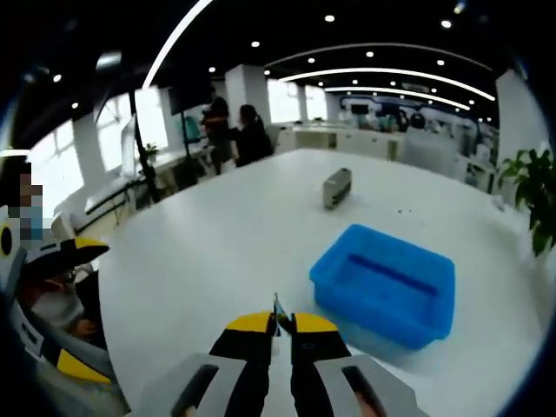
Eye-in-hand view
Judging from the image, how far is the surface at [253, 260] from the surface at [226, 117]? Looks like 238.2 centimetres.
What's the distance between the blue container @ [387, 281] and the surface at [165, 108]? Around 441.9 centimetres.
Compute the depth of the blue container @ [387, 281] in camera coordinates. The blue container @ [387, 281] sits about 21.7 centimetres away.
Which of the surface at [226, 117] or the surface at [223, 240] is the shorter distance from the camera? It's the surface at [223, 240].
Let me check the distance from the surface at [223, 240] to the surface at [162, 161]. 207.2 centimetres or so.
